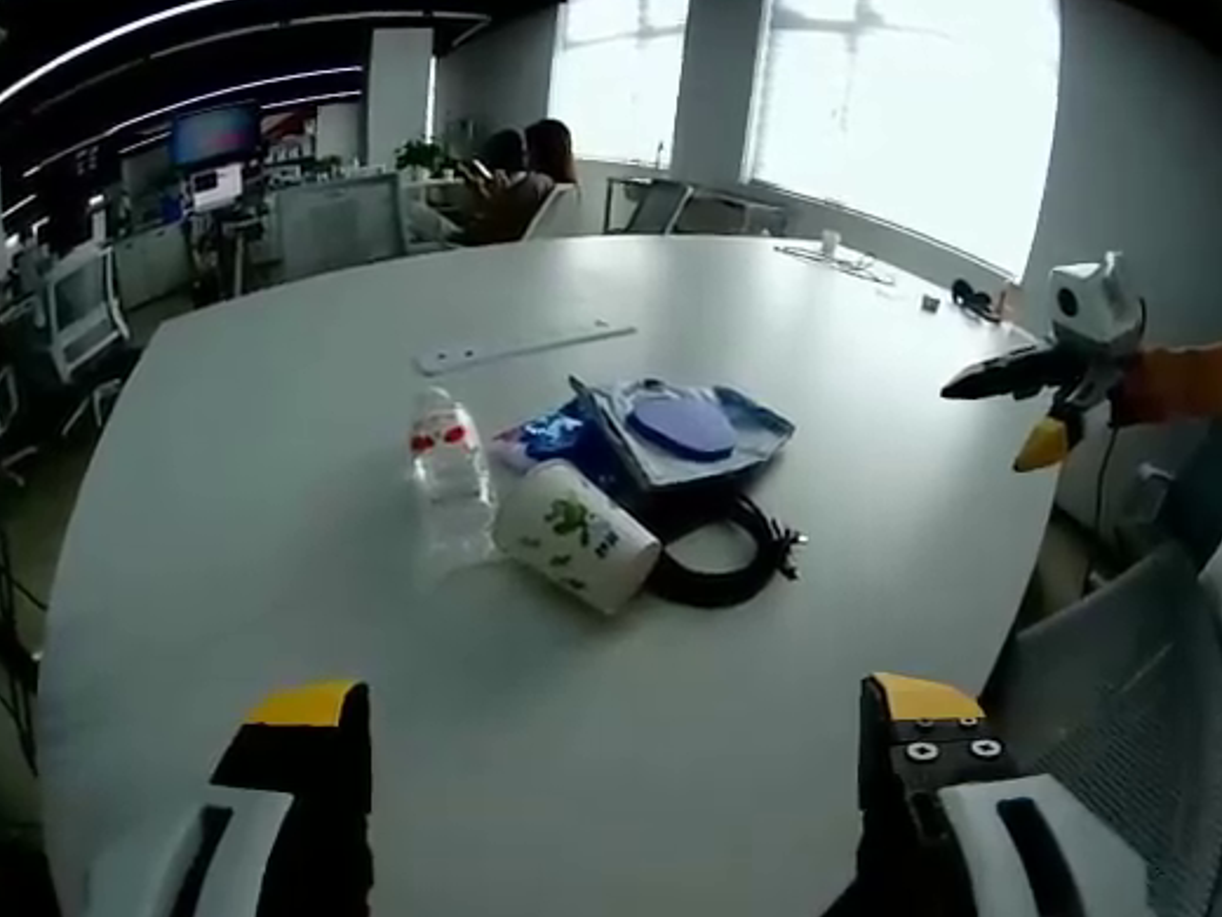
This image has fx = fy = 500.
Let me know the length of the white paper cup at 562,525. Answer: 9.2 centimetres
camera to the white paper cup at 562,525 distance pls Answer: 27.4 centimetres
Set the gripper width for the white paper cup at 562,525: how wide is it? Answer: 5.7 centimetres
